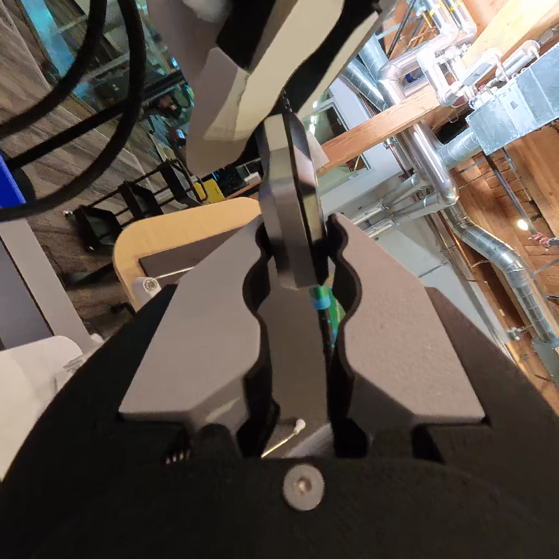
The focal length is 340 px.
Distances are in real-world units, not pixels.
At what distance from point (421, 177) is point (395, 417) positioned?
343.4 cm

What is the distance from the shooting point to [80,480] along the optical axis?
0.192 ft

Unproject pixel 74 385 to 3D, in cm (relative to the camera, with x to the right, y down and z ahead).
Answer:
(-4.0, 2.0, 7.2)

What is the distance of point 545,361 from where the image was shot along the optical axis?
312.3cm

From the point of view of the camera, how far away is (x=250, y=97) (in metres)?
0.11

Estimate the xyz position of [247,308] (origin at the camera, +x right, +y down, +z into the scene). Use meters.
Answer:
(-0.008, 0.007, 0.088)

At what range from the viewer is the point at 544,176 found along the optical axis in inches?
101.50

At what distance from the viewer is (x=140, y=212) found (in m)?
2.04

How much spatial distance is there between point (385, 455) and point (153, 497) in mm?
36

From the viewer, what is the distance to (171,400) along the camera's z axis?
69 mm

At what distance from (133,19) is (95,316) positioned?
2000 mm

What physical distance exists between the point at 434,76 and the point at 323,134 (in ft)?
8.04

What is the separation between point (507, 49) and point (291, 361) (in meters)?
2.61

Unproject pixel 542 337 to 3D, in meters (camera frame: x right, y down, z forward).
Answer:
(2.420, 0.519, 3.033)

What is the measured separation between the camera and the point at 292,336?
453mm

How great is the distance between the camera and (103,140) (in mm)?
3368

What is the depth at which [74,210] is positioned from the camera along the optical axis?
2.05 meters
